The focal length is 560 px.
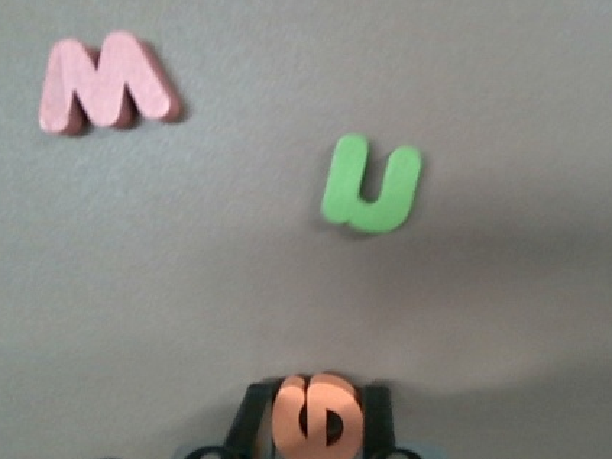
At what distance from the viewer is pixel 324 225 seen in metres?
0.158

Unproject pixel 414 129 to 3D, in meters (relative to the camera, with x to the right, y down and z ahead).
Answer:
(0.030, -0.028, 0.153)

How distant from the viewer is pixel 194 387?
16.7cm

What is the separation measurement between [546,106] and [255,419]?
113mm

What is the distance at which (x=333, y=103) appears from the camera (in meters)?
0.155

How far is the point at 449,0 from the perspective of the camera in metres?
0.149

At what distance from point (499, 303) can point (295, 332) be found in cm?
5.9

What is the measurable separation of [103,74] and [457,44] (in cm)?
9.6

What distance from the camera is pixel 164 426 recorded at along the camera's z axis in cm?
16.9

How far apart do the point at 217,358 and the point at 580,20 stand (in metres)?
0.139

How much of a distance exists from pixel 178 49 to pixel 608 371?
152 millimetres

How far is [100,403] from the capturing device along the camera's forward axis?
170 millimetres

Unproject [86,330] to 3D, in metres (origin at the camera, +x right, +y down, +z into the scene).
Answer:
(-0.063, 0.029, 0.168)

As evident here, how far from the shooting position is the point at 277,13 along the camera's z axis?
154 mm

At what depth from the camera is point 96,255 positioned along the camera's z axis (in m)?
0.166

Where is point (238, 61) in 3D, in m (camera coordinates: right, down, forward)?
(-0.019, -0.047, 0.156)

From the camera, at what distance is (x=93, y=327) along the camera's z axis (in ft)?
0.551

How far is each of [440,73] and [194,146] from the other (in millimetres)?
71
